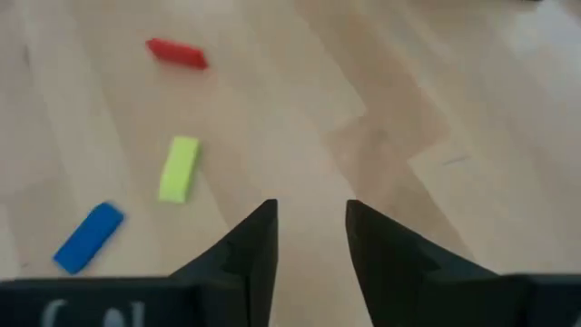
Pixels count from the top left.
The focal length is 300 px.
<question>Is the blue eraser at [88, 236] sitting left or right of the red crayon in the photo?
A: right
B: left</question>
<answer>B</answer>
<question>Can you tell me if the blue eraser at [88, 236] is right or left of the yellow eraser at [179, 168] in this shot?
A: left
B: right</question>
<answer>A</answer>
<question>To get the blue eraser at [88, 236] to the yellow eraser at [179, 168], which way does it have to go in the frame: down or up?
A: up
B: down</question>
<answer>A</answer>
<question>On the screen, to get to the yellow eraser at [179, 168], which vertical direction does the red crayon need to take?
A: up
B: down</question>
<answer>B</answer>
